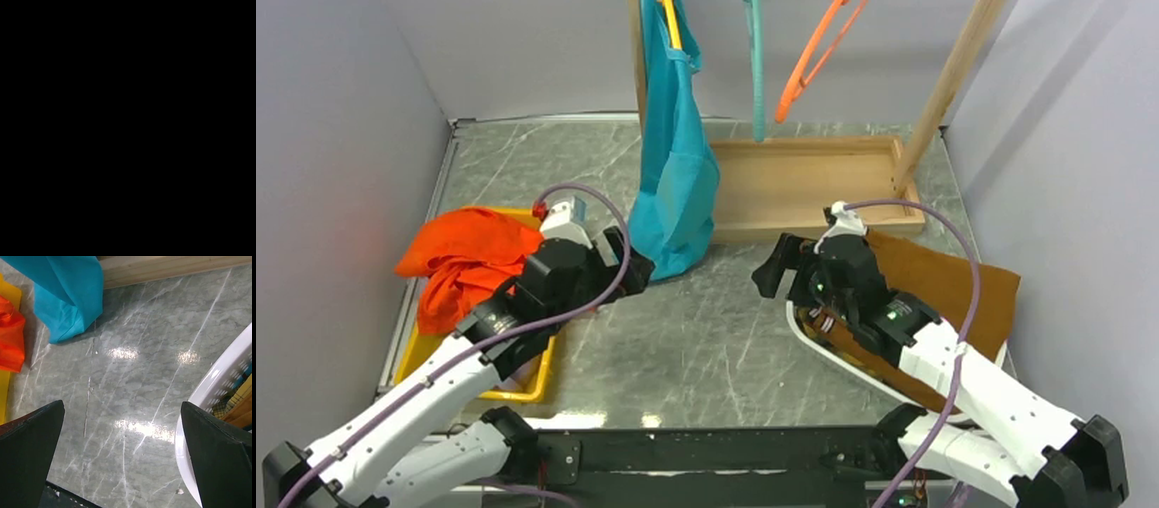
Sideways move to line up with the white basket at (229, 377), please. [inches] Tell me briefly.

Around 3.9 inches to the right.

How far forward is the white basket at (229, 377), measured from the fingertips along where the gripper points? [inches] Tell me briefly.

Still 1.8 inches.

